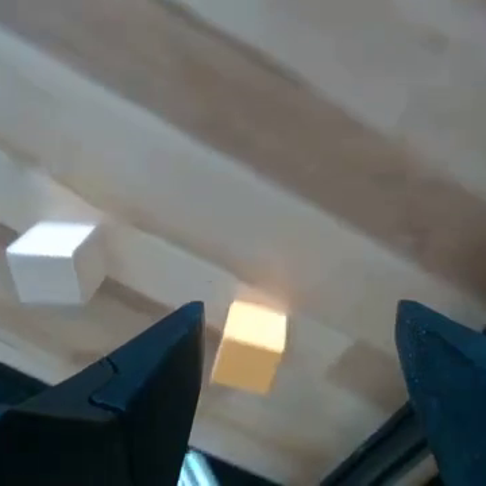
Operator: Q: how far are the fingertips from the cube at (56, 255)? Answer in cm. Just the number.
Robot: 12.6
